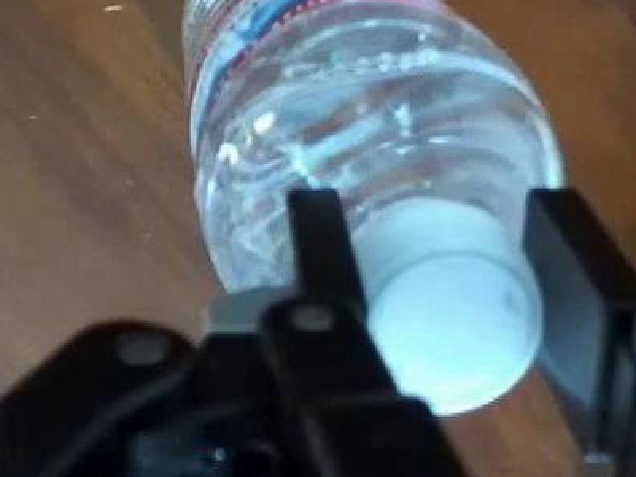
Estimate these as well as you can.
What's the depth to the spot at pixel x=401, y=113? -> 18.4 cm.
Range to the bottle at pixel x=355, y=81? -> 18.9 cm.
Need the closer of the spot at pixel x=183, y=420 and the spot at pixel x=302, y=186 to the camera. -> The spot at pixel x=183, y=420.
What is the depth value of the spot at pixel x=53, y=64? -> 47.1 cm.
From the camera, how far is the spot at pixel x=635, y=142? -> 54.5 cm.
